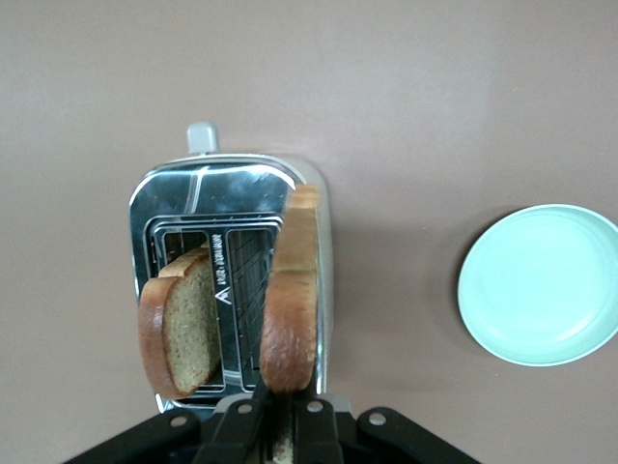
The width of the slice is 18 millimeters.
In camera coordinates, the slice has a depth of 126 millimeters.
